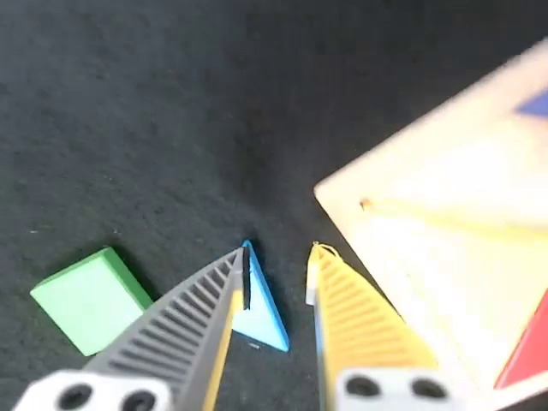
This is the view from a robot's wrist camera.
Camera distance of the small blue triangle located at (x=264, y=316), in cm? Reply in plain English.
Seen from the camera, the small blue triangle located at (x=264, y=316) lies at a depth of 14.5 cm.

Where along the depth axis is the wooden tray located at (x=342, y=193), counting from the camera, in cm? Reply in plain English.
In camera coordinates, the wooden tray located at (x=342, y=193) has a depth of 12.8 cm.

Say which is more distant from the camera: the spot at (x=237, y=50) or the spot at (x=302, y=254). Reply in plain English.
In terms of distance to the camera, between the spot at (x=237, y=50) and the spot at (x=302, y=254) the larger belongs to the spot at (x=302, y=254).

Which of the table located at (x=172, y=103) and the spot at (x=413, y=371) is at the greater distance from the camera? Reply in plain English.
Ranking the table located at (x=172, y=103) and the spot at (x=413, y=371) by depth, the farther comes out as the table located at (x=172, y=103).

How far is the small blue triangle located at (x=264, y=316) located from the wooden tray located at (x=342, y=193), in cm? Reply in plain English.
The distance from the small blue triangle located at (x=264, y=316) to the wooden tray located at (x=342, y=193) is 5.5 cm.

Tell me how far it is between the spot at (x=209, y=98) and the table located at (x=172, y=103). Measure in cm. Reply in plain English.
The Euclidean distance from the spot at (x=209, y=98) to the table located at (x=172, y=103) measures 1.2 cm.

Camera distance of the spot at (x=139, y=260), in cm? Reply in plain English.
The distance between the lens and the spot at (x=139, y=260) is 14.3 cm.

